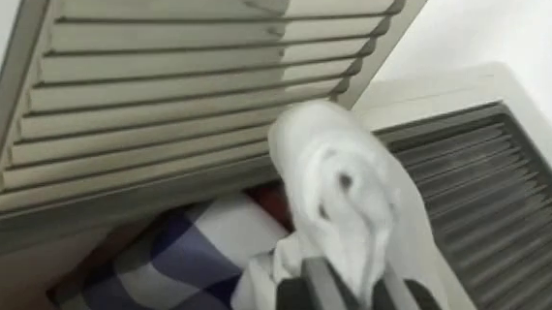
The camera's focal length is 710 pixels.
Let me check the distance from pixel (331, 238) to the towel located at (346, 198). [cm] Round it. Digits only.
1
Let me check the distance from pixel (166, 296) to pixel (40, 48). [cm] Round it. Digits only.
26
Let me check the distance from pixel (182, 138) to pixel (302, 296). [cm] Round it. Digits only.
16
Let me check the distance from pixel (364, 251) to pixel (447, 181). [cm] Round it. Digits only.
31
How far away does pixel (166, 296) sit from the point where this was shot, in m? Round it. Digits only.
0.44
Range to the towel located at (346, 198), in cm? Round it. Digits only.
17
